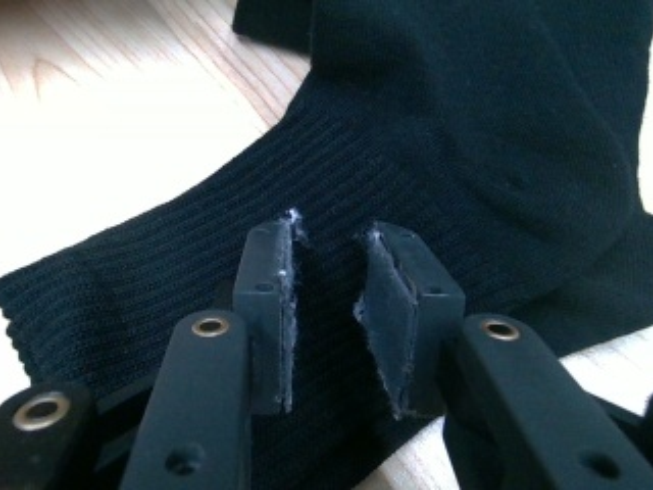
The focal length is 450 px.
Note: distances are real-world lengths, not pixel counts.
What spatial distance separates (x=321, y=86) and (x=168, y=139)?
0.051m

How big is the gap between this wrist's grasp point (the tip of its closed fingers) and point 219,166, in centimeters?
4.4

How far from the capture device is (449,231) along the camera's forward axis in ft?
0.355

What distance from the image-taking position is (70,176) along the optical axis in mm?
130

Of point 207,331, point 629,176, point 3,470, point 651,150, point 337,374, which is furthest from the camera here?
point 651,150

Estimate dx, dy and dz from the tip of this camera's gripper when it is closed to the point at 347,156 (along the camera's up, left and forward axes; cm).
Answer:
(3.0, -0.5, 0.7)

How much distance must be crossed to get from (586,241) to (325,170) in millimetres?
64

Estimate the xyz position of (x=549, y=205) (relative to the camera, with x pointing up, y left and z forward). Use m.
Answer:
(0.010, -0.053, 0.111)

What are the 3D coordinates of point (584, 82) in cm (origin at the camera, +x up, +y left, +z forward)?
(5.0, -7.9, 14.2)

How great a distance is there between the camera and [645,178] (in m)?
0.131

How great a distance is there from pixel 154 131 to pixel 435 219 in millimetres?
92

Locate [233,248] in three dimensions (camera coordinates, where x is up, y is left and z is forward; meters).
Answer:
(-0.001, 0.022, 0.102)

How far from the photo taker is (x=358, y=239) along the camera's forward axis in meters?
0.106

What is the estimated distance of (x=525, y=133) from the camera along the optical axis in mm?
124

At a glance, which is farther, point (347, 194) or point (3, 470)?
point (347, 194)

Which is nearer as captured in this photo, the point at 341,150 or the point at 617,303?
the point at 617,303

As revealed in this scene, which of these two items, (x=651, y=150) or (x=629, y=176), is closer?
(x=629, y=176)

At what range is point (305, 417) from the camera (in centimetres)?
8.9

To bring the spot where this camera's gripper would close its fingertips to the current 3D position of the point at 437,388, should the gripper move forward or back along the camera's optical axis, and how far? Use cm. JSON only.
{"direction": "back", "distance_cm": 3.6}

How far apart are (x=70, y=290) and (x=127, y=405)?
4.4 cm

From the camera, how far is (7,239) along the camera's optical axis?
4.70 inches

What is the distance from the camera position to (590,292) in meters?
0.102

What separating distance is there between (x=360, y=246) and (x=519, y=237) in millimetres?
38

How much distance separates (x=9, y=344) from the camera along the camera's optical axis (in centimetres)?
9.7

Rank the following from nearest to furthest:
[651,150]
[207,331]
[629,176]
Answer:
[207,331], [629,176], [651,150]

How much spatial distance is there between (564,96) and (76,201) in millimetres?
143

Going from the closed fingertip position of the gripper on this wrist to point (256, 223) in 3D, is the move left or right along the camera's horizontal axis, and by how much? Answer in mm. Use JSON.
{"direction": "left", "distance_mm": 17}
